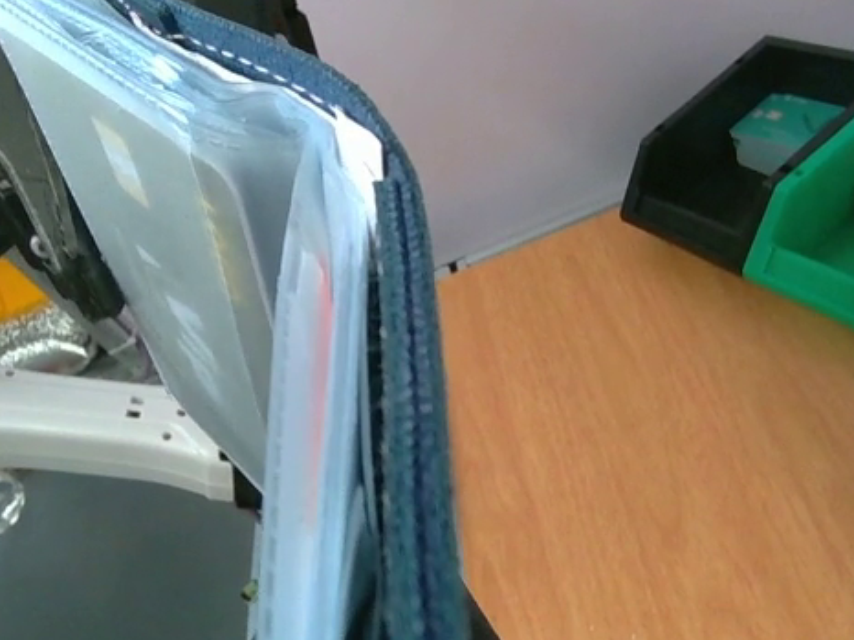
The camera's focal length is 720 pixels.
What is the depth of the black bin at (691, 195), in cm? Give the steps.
Physical span ≈ 19.0 cm
Opposite edges: (666, 237), (824, 46)
Span in the image = √((824 - 666)² + (237 - 46)²) = 248 px
Distance = focal length · physical span / span in the image = 720 · 19.0 / 248 = 55.2 cm
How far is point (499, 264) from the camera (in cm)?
67.0
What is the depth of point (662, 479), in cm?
47.0
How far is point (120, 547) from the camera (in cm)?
65.6
